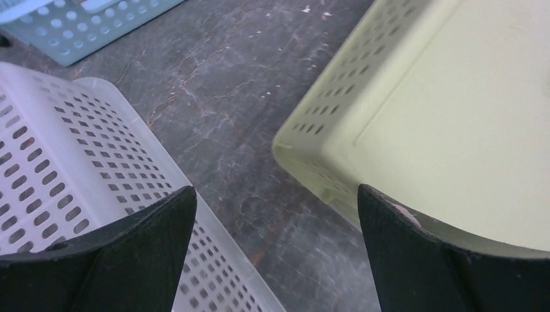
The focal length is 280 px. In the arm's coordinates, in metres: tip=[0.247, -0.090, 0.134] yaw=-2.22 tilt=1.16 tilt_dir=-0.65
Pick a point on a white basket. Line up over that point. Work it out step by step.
White basket: pixel (86, 162)
Spot straight below the gripper: (276, 212)
Error right in the picture ≈ -0.127 m
Error up in the picture ≈ 0.024 m
Picture right, in the arm's axes = (cos(yaw), sin(yaw)) = (cos(-2.22), sin(-2.22)) = (-0.605, -0.797)
Picture up, in the arm's axes = (-sin(yaw), cos(yaw)) = (0.797, -0.605)
Move = error right × picture right + error up × picture up = -0.127 × (-0.605, -0.797) + 0.024 × (0.797, -0.605) = (0.096, 0.087) m
New position = tip + move = (0.247, -0.090) + (0.096, 0.087) = (0.343, -0.003) m
Distance to move = √(0.096² + 0.087²) = 0.130 m
Lined up already (within 0.02 m)? 0.130 ≥ 0.02, so no
